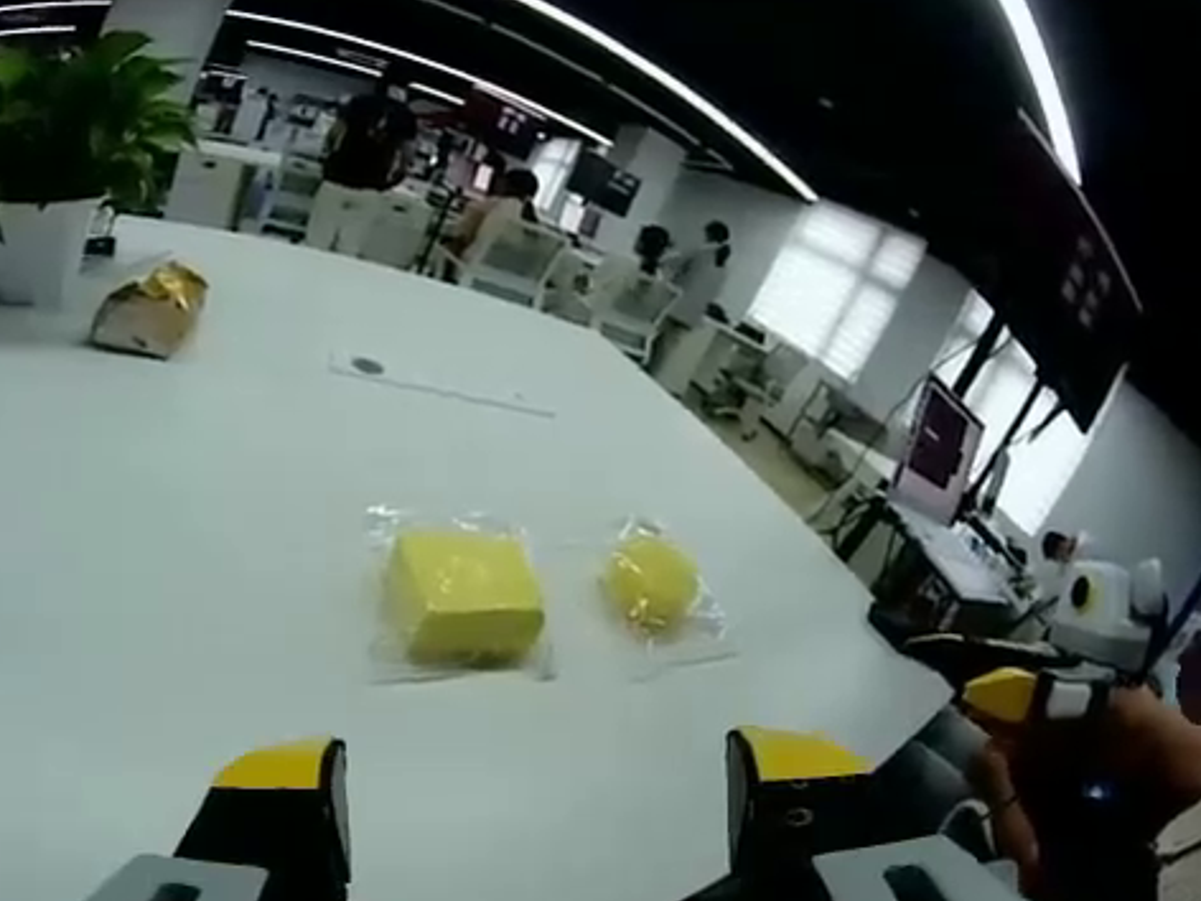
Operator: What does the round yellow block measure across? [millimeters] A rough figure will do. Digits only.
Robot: 79
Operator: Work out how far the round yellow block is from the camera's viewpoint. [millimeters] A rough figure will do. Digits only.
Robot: 423
